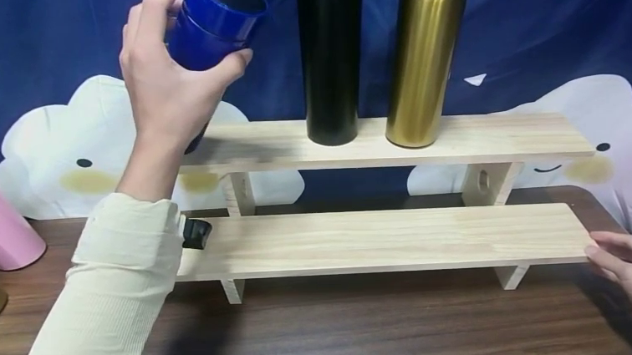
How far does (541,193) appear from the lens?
2.246 feet

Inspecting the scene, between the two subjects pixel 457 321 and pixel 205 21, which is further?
pixel 457 321

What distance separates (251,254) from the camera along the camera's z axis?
49.5 cm

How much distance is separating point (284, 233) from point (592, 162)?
20.85 inches

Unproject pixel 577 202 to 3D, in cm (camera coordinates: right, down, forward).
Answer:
(44.6, 4.7, 65.1)

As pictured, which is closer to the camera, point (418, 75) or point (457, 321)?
point (418, 75)

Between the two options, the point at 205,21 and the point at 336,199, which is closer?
the point at 205,21

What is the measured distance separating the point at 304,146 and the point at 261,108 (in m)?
0.117

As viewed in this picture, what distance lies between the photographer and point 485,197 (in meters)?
0.574

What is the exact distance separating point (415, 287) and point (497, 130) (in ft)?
0.839

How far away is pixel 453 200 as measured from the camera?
2.273 ft

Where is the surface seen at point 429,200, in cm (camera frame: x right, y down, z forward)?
(20.3, 4.6, 70.1)

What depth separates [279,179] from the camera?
635mm

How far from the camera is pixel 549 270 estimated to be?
53.8 cm

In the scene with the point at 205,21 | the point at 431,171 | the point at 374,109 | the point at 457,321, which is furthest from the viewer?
the point at 431,171

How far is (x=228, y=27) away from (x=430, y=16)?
193 mm

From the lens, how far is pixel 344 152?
0.490m

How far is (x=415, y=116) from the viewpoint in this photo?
475 millimetres

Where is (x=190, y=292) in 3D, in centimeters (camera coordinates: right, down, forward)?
(-17.1, 17.5, 55.2)

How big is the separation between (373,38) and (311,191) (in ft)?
0.924

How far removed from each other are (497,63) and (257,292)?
44.8cm

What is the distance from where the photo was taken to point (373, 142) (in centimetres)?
50.2

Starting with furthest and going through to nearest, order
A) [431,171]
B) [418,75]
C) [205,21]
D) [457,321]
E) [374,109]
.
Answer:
[431,171], [374,109], [457,321], [418,75], [205,21]
